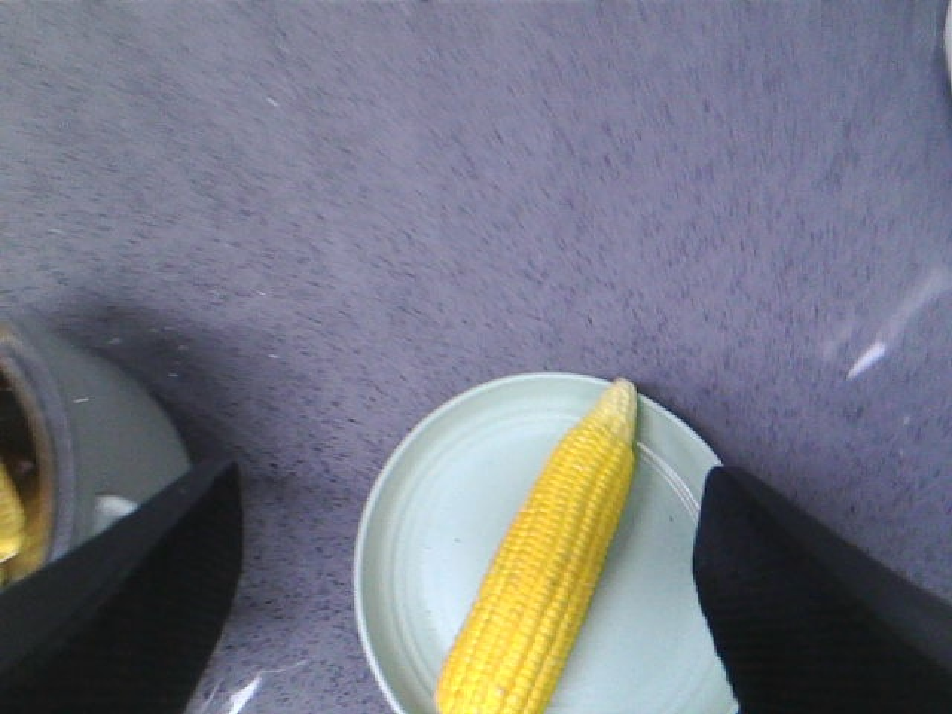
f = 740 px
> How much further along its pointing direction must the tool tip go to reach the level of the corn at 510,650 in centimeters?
15.3 cm
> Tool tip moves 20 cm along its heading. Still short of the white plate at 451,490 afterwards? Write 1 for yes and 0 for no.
1
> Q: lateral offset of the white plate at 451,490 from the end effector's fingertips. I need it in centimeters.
Left by 1.1 cm
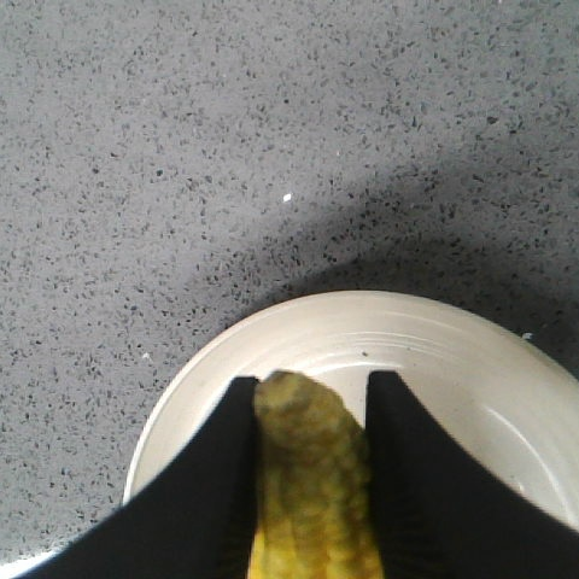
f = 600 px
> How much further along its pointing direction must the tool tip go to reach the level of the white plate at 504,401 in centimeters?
7.5 cm
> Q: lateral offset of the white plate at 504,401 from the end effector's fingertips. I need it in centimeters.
Right by 6.8 cm
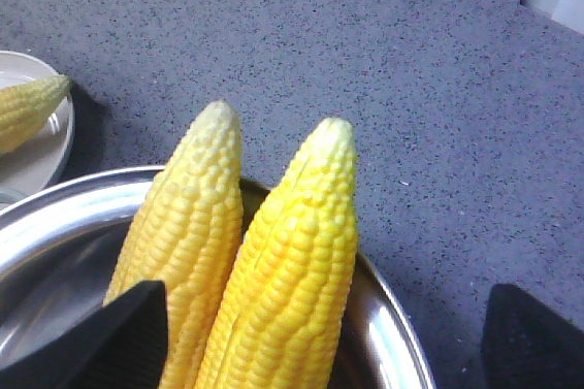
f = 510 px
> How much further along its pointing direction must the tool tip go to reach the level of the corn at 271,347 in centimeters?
4.7 cm
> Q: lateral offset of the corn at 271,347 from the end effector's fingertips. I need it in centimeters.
Left by 2.0 cm
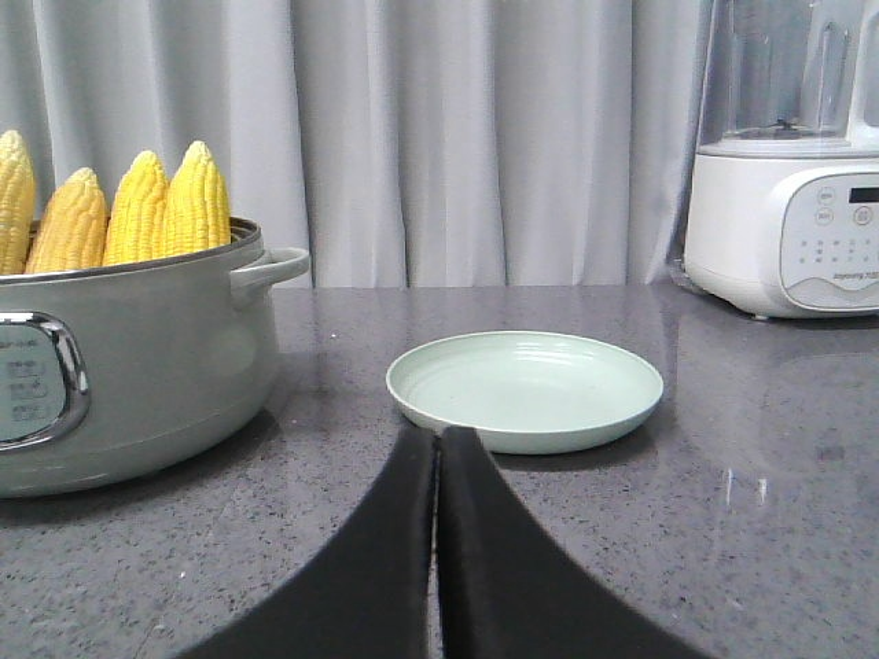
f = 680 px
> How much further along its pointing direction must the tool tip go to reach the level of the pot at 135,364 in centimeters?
23.9 cm
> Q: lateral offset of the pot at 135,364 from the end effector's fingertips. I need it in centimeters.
Left by 16.4 cm
